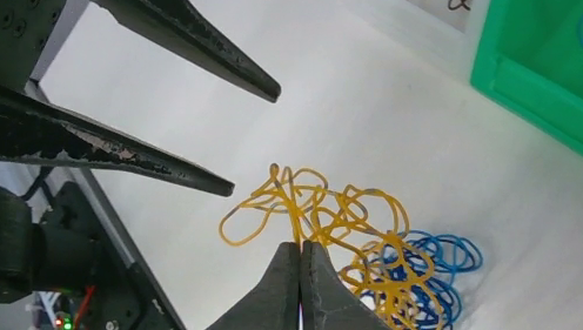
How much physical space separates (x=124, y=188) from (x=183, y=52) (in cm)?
39.4

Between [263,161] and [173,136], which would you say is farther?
[173,136]

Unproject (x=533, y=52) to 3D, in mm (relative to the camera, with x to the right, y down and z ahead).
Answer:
(150, -70, 314)

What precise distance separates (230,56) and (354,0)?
0.804 feet

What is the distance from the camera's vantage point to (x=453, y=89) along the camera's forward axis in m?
0.347

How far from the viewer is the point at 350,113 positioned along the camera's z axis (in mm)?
389

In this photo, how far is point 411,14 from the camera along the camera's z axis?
0.330 m

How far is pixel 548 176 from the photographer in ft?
0.981

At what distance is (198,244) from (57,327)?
7.37 inches

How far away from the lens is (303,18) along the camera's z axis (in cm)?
44.0

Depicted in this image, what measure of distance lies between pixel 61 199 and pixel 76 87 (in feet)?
0.465

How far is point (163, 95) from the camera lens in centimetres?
51.9

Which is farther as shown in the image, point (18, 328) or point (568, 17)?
point (18, 328)

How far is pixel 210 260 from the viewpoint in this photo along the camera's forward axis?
43.1 cm

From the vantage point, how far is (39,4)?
162mm

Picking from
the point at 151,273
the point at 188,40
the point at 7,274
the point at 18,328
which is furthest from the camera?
the point at 18,328

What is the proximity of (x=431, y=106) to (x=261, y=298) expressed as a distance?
0.284m

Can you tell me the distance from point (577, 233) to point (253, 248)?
23.3 cm

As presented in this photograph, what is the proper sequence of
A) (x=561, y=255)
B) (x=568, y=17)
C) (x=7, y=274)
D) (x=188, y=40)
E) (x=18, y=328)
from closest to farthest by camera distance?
(x=188, y=40)
(x=561, y=255)
(x=568, y=17)
(x=7, y=274)
(x=18, y=328)

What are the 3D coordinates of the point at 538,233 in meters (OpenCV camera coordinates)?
(0.146, 0.040, 0.293)

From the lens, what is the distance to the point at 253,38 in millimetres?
468

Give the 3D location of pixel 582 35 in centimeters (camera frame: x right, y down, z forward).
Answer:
(17.6, -7.8, 30.5)

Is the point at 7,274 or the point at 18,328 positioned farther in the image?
the point at 18,328
